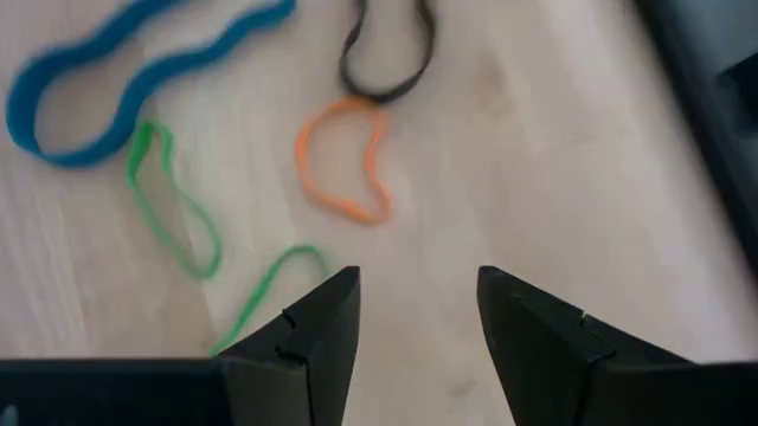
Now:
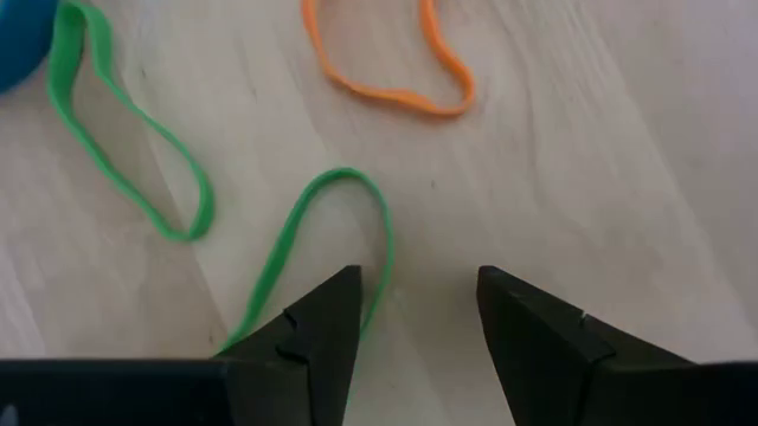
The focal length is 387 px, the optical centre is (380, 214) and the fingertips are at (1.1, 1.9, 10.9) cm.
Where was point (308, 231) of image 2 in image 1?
[279, 283]
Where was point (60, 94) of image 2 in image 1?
[131, 172]
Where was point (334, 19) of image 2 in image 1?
[312, 152]
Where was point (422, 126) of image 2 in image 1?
[357, 225]
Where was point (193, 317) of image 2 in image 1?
[194, 330]
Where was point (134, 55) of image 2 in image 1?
[181, 153]
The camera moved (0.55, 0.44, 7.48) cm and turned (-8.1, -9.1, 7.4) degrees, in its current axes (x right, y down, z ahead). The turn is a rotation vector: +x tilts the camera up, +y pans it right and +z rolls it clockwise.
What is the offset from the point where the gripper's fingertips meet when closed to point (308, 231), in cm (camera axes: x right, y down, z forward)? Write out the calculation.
Match in image 1: (279, 283)
Lens distortion: small
With the camera's turn undone = (279, 283) rotated by (8.1, 9.1, -7.4) degrees = (349, 235)
Shift in x = 349 − 308 = 41 px
Pixels from centre = 349 − 380 = -31 px
Depth = (focal length × move right − pixels from centre × move ahead) / shift = (387 × 0.55 − (-31) × 7.48) / 41 = (212.85 − (-231.88)) / 41 = 444.73 / 41 = 10.8 cm
Right of the camera = (x − centre x) × depth / focal length = (308 − 380) × 10.8 / 387 = -2.0 cm
Down from the camera = (y − centre y) × depth / focal length = (231 − 214) × 10.8 / 387 = 0.5 cm
From the fingertips = (right, down, depth) − fingertips = (-2.0, 0.5, 10.8) − (1.1, 1.9, 10.9) = (-3.1, -1.4, -0.1) cm
Between the fingers? maybe
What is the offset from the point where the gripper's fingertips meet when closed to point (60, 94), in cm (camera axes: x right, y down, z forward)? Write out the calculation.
Match in image 1: (131, 172)
Lens distortion: small
With the camera's turn undone = (131, 172) rotated by (8.1, 9.1, -7.4) degrees = (200, 148)
Shift in x = 200 − 60 = 140 px
Pixels from centre = 200 − 380 = -180 px
Depth = (focal length × move right − pixels from centre × move ahead) / shift = (387 × 0.55 − (-180) × 7.48) / 140 = (212.85 − (-1346.4)) / 140 = 1559.25 / 140 = 11.1 cm
Right of the camera = (x − centre x) × depth / focal length = (60 − 380) × 11.1 / 387 = -9.2 cm
Down from the camera = (y − centre y) × depth / focal length = (94 − 214) × 11.1 / 387 = -3.4 cm
From the fingertips = (right, down, depth) − fingertips = (-9.2, -3.4, 11.1) − (1.1, 1.9, 10.9) = (-10.3, -5.3, 0.2) cm
Between the fingers? no
